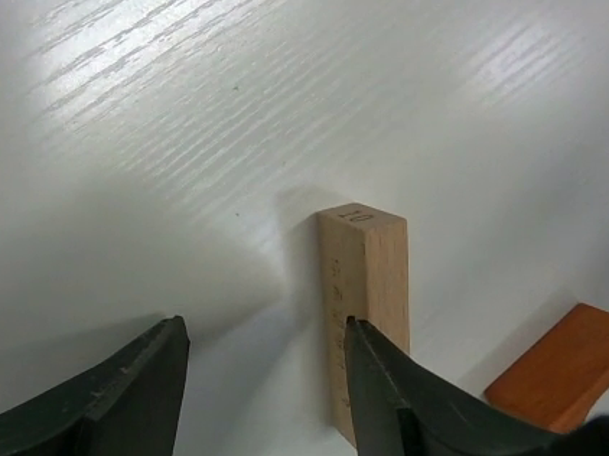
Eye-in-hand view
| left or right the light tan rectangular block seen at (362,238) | right |
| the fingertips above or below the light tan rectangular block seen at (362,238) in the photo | below |
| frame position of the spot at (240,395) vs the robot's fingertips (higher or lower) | lower |
